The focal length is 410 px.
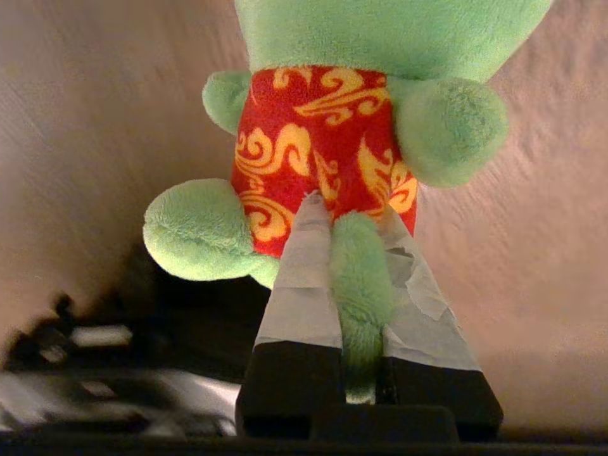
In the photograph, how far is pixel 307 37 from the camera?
13.0 cm

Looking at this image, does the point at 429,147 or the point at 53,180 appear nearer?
the point at 429,147

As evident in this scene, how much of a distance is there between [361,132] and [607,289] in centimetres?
75.7

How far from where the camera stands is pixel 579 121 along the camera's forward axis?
494mm

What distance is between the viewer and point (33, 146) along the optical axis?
56.3cm

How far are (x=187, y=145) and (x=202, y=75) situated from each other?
0.10m

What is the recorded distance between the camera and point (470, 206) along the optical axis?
0.60 m

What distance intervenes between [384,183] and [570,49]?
0.45 meters

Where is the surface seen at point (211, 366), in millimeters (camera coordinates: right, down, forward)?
(-104, 156, 457)

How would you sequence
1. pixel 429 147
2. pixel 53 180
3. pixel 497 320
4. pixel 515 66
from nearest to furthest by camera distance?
pixel 429 147 < pixel 515 66 < pixel 53 180 < pixel 497 320

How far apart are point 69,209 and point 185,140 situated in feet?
0.80

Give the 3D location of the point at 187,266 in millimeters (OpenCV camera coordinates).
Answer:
(-39, 13, 138)

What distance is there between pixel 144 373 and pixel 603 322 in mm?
776

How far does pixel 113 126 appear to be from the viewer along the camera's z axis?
53.6 cm

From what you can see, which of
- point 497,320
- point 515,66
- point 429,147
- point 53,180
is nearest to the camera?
point 429,147

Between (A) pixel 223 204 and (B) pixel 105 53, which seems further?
(B) pixel 105 53

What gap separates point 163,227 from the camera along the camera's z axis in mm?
133

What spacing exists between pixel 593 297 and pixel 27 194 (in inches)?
37.11

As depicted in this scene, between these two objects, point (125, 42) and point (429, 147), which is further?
point (125, 42)

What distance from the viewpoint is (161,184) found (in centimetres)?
59.1

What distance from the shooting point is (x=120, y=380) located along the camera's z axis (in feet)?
1.52

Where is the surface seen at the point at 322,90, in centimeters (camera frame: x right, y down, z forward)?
(0.6, -4.3, 12.7)

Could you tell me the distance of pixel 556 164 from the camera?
53.6 cm
